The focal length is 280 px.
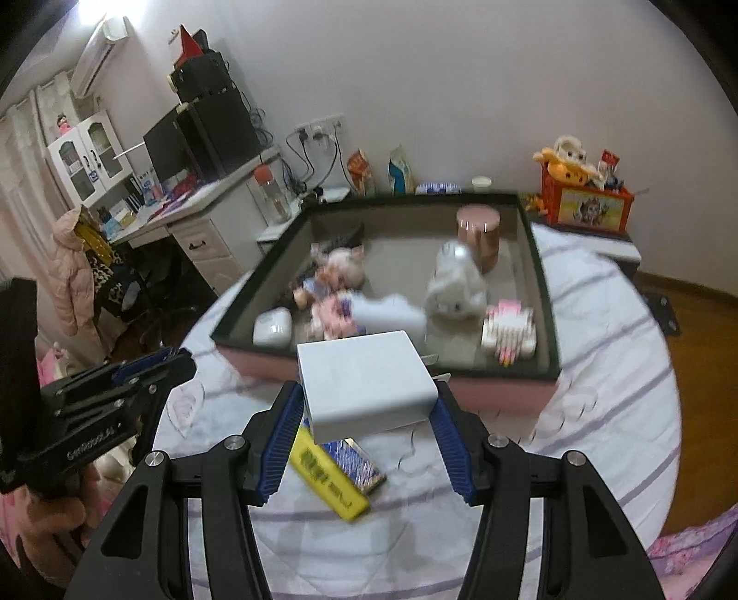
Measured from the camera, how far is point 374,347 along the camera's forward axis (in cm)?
11.7

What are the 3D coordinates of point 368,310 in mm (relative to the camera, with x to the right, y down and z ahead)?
(3, -5, 205)

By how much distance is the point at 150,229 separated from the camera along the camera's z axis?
1.012 m

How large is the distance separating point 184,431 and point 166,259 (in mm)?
1710

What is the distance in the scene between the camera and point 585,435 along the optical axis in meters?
0.146

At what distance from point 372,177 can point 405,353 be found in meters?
1.201

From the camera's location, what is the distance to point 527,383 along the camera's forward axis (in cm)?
14.7

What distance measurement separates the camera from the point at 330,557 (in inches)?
5.53

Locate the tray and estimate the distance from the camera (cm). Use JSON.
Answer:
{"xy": [539, 258], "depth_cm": 19.6}

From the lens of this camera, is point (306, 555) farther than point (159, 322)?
No

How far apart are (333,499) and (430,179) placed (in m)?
1.175

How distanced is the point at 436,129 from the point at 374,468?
44.09 inches

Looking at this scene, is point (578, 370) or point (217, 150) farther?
point (217, 150)

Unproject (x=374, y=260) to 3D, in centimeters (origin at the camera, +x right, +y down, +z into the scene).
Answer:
(1.3, -6.7, 33.3)

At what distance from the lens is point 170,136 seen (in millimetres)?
1013

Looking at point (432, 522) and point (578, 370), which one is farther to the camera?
point (578, 370)

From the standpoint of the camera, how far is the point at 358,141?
1.030 metres

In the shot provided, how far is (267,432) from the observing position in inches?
3.07
